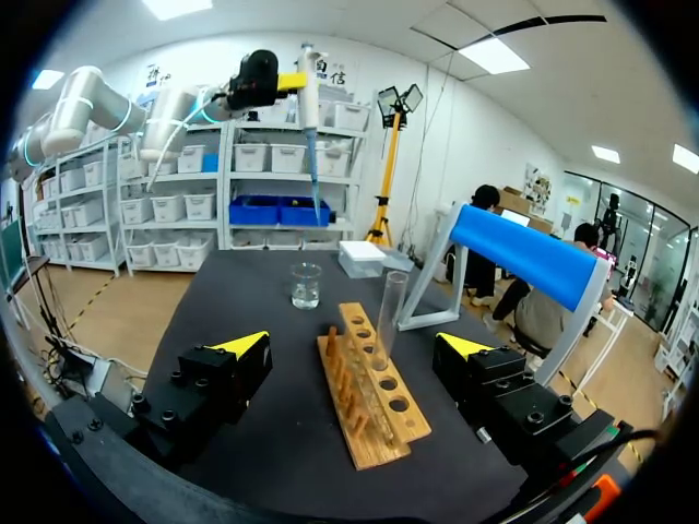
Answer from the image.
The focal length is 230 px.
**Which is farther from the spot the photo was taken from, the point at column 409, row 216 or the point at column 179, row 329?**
The point at column 409, row 216.

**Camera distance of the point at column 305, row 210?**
Approx. 1.80 m.

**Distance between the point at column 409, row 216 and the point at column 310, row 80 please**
Approx. 2.66 m.

